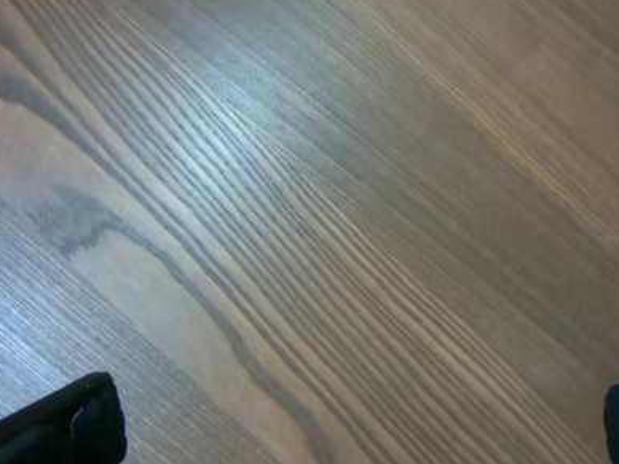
What's the camera depth reading for the spot at <300, 377>?
352 millimetres

How far is the spot at <179, 230> from where the picture was taken?
367 millimetres

Tell me the distance from the viewpoint to the spot at <270, 399>.
350 millimetres

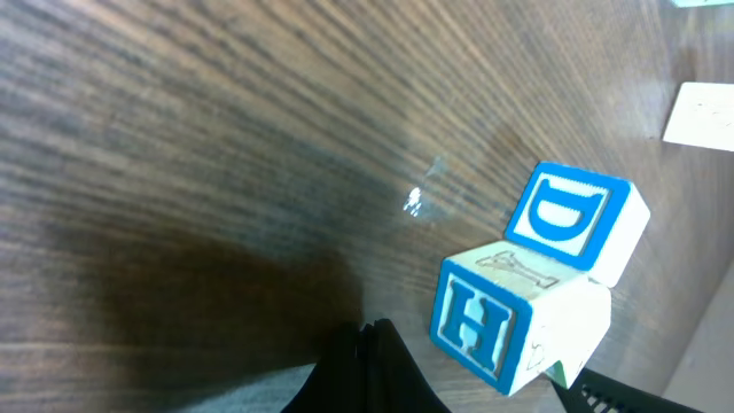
What's the camera depth reading for the spot at <434, 326>?
116 millimetres

How far is the spot at <548, 298> from where the picture was taken?
93 millimetres

Tell me the distance from the viewpoint to the spot at <294, 62>.
65 millimetres

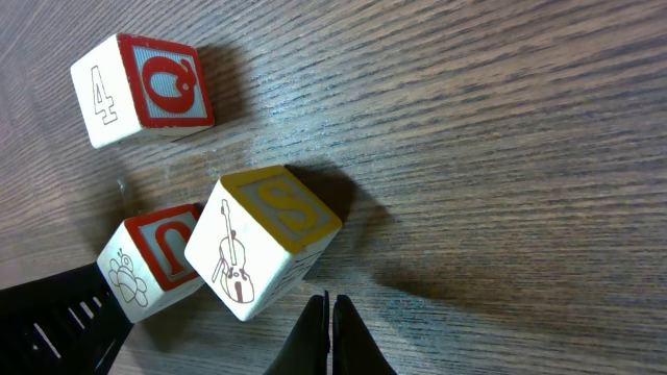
What's the camera depth reading for the spot at <647, 348>?
75 millimetres

How far is the spot at <470, 327> from where the picture was taken?
94 millimetres

Tell me the distance from the viewpoint to the spot at <635, 71>.
67 millimetres

